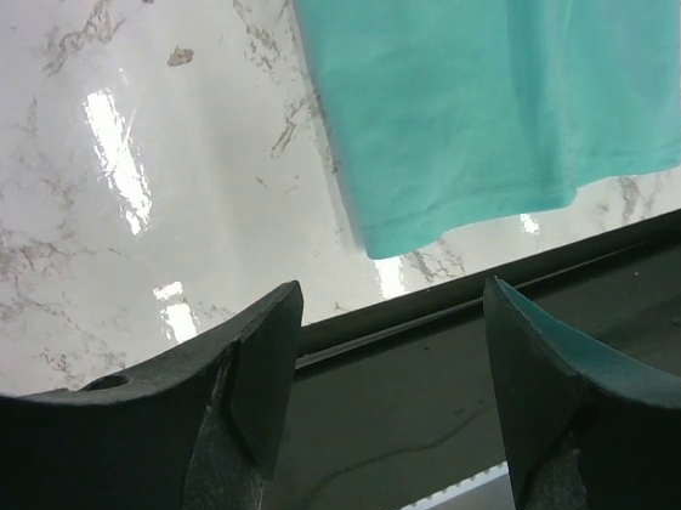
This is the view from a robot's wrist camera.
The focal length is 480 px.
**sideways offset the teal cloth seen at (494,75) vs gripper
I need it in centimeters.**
5.4 cm right.

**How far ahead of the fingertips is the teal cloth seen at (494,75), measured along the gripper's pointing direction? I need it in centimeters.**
About 14.2 cm.

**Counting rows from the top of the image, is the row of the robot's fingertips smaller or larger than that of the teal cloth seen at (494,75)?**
Larger.

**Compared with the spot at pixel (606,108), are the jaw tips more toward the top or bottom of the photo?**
Bottom.

